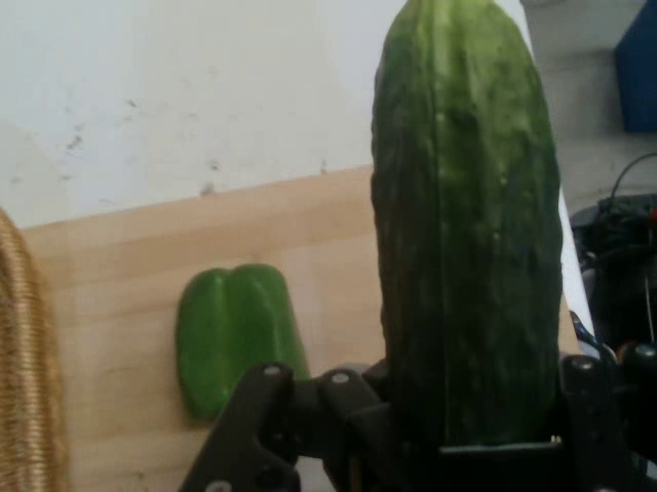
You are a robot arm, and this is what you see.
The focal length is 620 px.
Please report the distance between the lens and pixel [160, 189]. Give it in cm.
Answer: Relative to the camera, pixel [160, 189] sits at a depth of 42.5 centimetres.
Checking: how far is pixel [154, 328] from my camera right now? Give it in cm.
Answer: In this image, the depth of pixel [154, 328] is roughly 38.5 centimetres.
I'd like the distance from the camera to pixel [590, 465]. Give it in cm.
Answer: Relative to the camera, pixel [590, 465] sits at a depth of 9.8 centimetres.
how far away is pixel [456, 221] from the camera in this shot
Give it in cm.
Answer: Pixel [456, 221] is at a depth of 10.9 centimetres.
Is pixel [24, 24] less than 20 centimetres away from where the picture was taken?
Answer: nope
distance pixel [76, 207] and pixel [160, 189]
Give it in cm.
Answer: From pixel [76, 207] to pixel [160, 189] it is 5.8 centimetres.
